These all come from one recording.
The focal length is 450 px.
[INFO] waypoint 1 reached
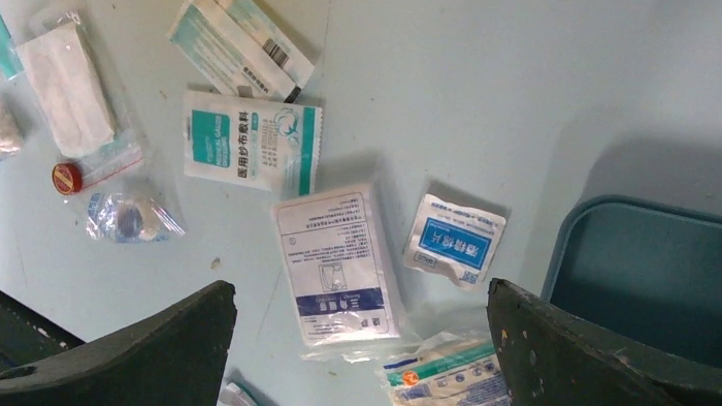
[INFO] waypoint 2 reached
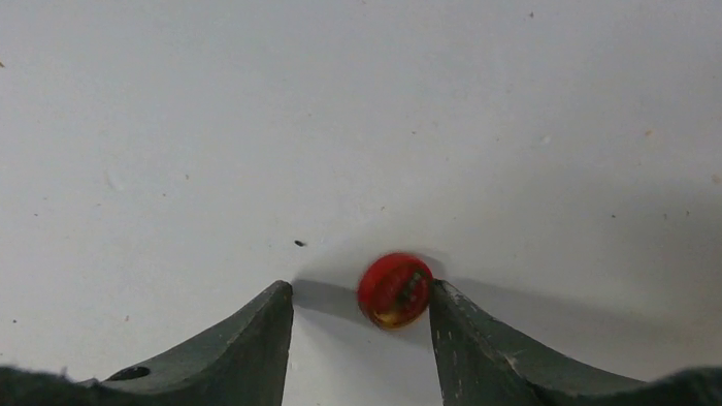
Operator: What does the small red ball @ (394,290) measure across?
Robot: About 2.7 cm.
